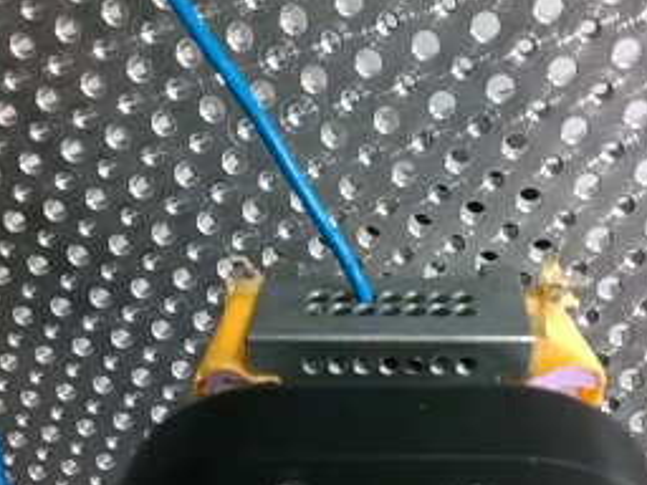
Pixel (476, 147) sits 0.26 m from the camera.
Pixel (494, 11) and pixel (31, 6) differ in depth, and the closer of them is pixel (494, 11).
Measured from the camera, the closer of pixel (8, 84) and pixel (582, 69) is pixel (582, 69).
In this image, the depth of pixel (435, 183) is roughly 0.27 m.
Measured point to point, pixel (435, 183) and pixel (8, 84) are 0.16 m apart.
